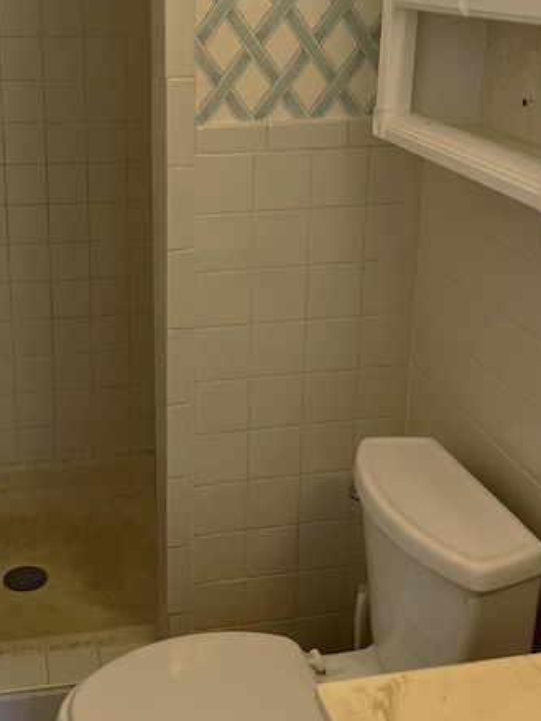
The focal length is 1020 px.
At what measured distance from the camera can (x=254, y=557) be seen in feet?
6.96

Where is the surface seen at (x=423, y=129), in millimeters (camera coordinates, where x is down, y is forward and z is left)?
(-354, 1567, -233)

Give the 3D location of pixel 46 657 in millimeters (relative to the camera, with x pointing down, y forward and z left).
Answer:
(642, 2251, 487)

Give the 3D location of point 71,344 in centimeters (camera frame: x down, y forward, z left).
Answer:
(-5, 296, 58)

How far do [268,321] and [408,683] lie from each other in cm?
89

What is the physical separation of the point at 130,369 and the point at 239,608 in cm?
105

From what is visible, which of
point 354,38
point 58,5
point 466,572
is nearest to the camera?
point 466,572

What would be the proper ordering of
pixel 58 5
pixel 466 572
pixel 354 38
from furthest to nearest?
pixel 58 5 > pixel 354 38 > pixel 466 572

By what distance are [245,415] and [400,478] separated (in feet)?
1.33

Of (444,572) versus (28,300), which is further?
(28,300)

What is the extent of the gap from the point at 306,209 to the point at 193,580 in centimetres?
78

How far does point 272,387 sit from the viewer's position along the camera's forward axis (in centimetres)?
201

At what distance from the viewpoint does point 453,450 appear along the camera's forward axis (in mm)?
1933

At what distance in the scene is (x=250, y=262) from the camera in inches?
74.8

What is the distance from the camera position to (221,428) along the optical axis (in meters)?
2.00

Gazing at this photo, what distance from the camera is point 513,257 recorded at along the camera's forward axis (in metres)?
1.67

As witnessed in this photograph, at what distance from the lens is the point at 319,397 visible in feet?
6.73

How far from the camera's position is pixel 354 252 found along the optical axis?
1966 millimetres

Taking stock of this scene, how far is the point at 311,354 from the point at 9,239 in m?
1.17

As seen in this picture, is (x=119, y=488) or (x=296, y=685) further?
(x=119, y=488)

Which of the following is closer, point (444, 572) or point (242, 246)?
point (444, 572)

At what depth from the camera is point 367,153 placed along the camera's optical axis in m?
1.90

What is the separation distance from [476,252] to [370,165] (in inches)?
10.7
